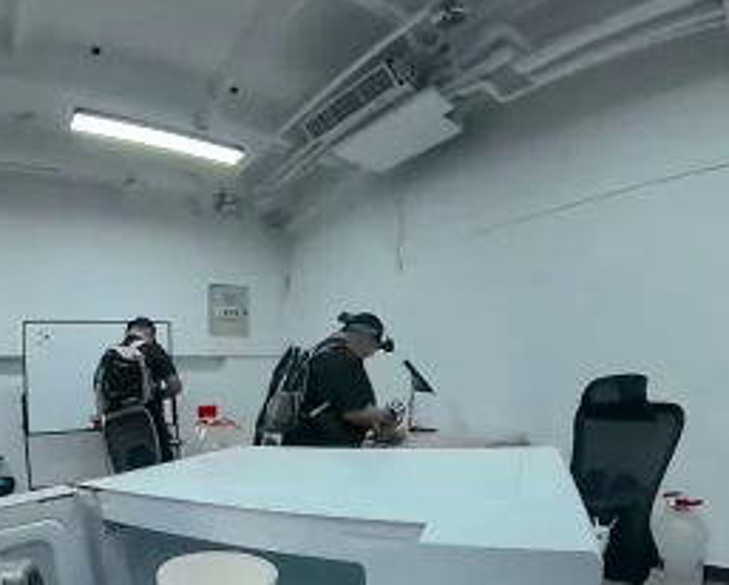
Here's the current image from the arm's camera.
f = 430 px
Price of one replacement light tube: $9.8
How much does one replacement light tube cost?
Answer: $9.8
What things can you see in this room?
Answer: I can see two people wearing backpacks, a whiteboard, a white table, a black office chair, clear jugs and a ceiling light.
Estimate the depth separation of the surface at <361, 237> relative to the point located at <216, 583>. (Unit: meters)
Answer: 3.66 m.
need distance the point located at <216, 583> to the surface at <361, 237>
(Unit: meters)
Answer: 3.72 m.
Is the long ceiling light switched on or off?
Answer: The long ceiling light is switched on.
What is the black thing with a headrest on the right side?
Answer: An office chair
Given the point located at <375, 501> and the surface at <534, 254>, return the one farther from the camera.
Answer: The surface at <534, 254>.
